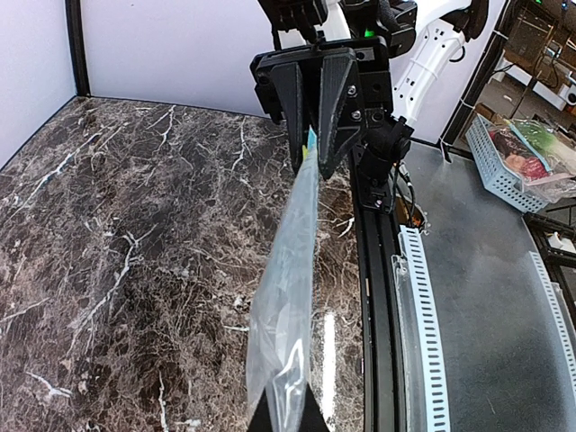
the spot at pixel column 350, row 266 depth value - 449 mm
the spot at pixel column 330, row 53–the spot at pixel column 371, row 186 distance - 410 mm
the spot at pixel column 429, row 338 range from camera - 384 mm
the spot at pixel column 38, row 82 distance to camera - 519 mm
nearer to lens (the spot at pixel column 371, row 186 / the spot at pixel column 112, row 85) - The spot at pixel column 371, row 186
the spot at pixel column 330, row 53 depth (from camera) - 181 mm
